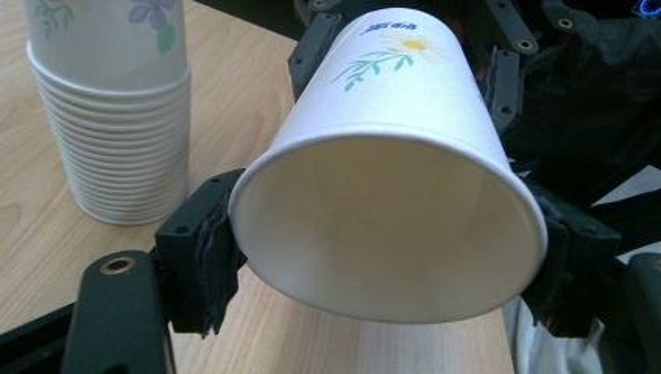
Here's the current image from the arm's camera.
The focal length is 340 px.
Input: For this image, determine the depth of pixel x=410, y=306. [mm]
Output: 85 mm.
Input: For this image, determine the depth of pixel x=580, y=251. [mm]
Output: 62 mm.
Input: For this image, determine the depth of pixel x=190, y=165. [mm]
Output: 275 mm.
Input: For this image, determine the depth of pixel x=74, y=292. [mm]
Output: 187 mm.
